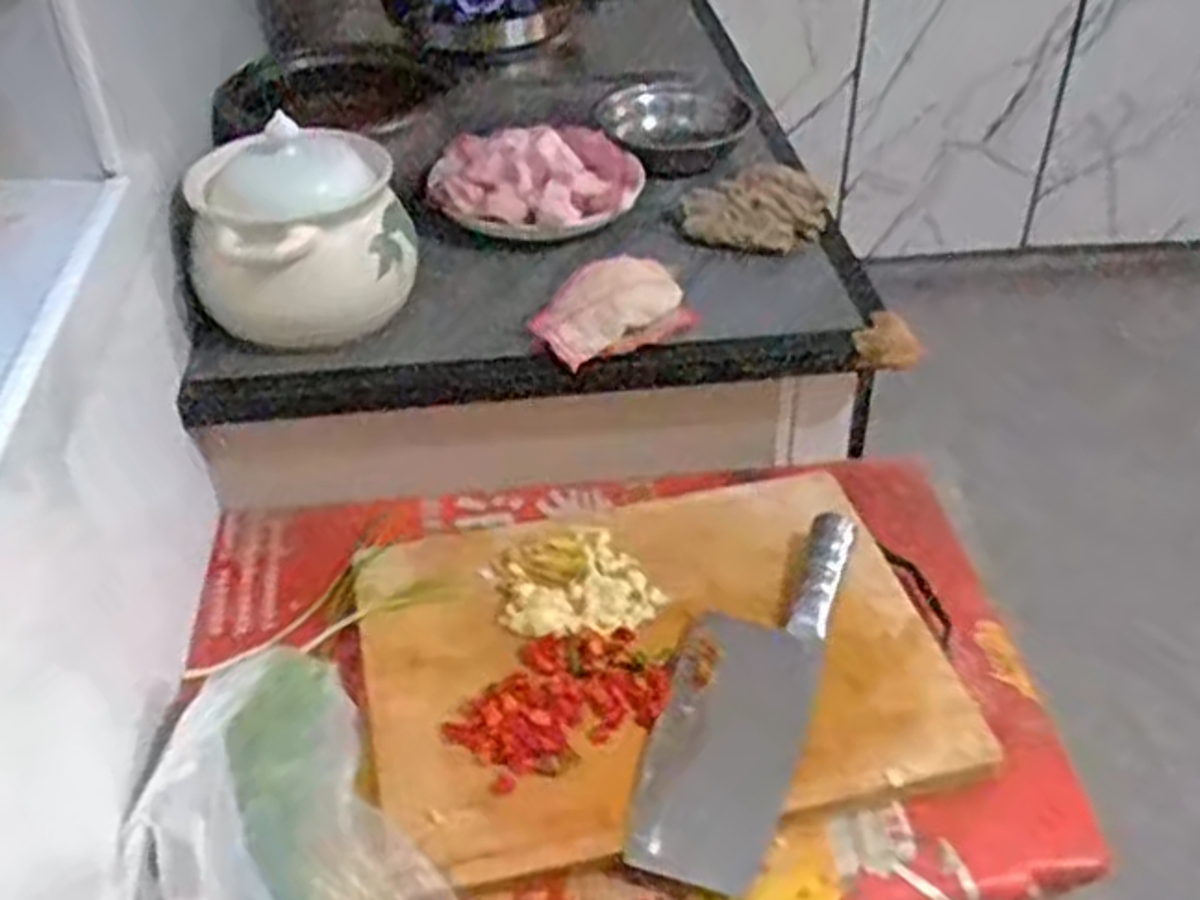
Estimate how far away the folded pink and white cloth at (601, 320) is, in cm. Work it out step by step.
Edge pixels: (532, 335), (676, 280)
Actual span ~ 12.1 cm
Span in pixels = sqrt((676 - 532)**2 + (335 - 280)**2) = 154 px
Focal length ~ 1160 px
Depth = focal length * actual span / span in pixels = 1160 * 12.1 / 154 = 91.1 cm
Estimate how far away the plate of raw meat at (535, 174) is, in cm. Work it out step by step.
Edge pixels: (425, 181), (645, 181)
Actual span ~ 19.9 cm
Span in pixels = 645 - 425 = 220 px
Depth = focal length * actual span / span in pixels = 1160 * 19.9 / 220 = 104.9 cm
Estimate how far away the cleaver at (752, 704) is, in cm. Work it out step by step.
Edge pixels: (820, 513), (696, 888)
Actual span ~ 27.1 cm
Span in pixels = sqrt((820 - 696)**2 + (888 - 513)**2) = 395 px
Depth = focal length * actual span / span in pixels = 1160 * 27.1 / 395 = 79.6 cm
